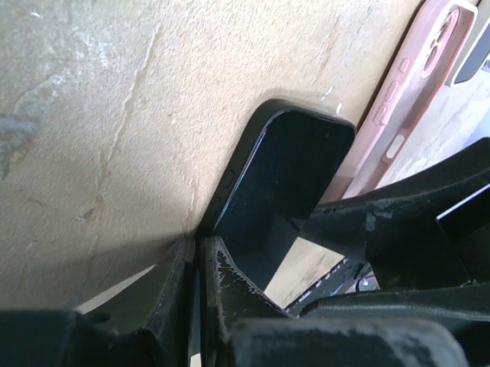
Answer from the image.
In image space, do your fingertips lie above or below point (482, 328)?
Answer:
above
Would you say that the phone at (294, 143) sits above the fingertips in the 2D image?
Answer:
yes
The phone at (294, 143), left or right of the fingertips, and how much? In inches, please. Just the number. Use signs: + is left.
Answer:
-1.4
